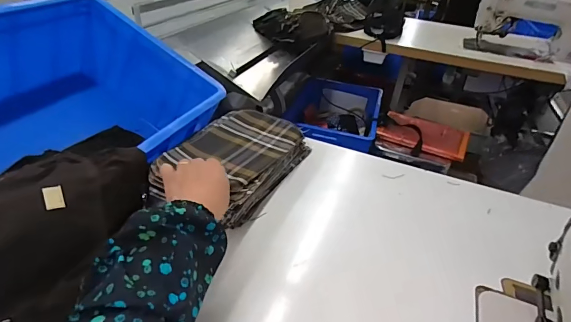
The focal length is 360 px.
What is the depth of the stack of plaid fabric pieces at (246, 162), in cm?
60.5
